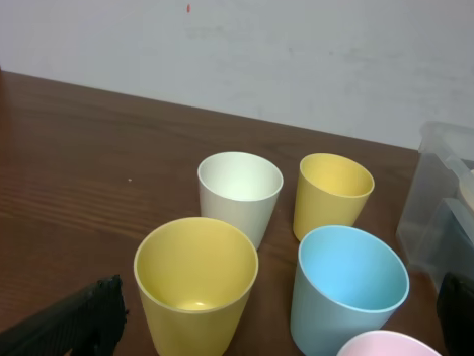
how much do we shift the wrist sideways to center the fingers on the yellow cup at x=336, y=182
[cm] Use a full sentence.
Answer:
To be in line with the yellow cup at x=336, y=182, the fingertips should slide 6.8 centimetres to the right.
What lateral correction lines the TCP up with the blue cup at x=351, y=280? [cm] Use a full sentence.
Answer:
The lateral offset of the blue cup at x=351, y=280 from the gripper fingertips is 6.4 centimetres to the right.
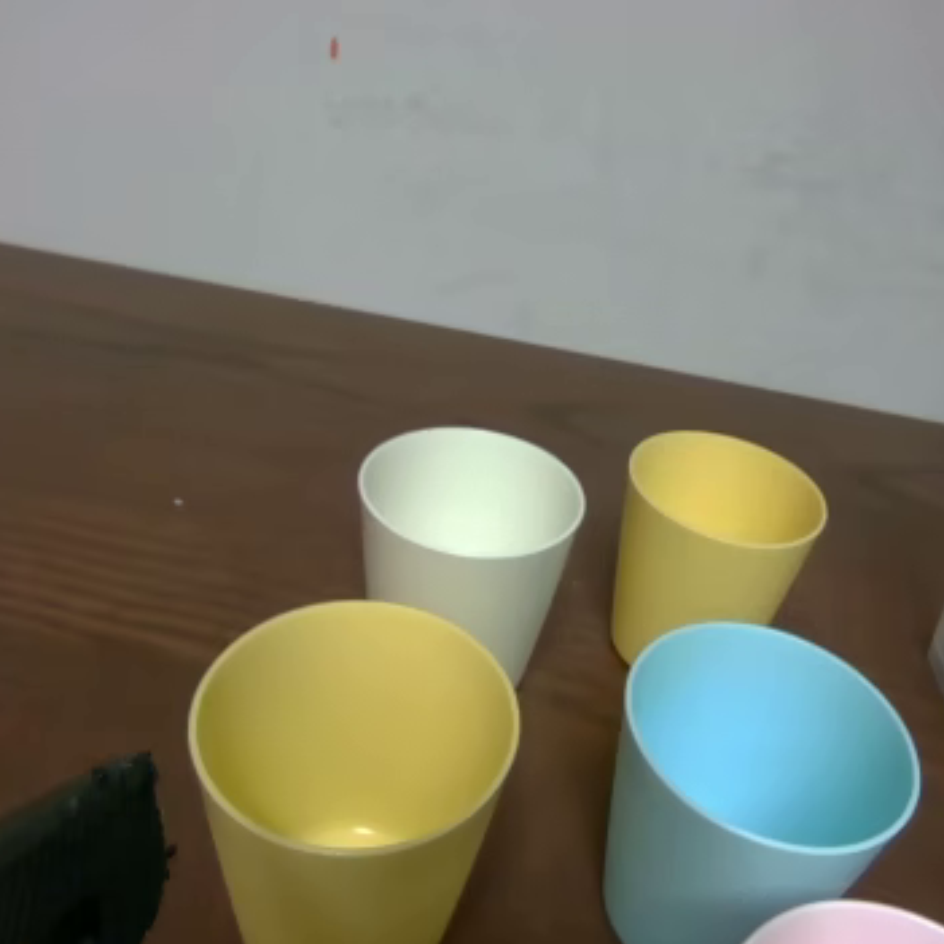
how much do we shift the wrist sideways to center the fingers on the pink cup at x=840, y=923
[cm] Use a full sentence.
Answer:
To be in line with the pink cup at x=840, y=923, the fingertips should slide 6.5 centimetres to the right.
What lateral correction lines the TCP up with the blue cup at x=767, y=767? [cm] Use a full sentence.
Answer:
The lateral offset of the blue cup at x=767, y=767 from the gripper fingertips is 6.4 centimetres to the right.
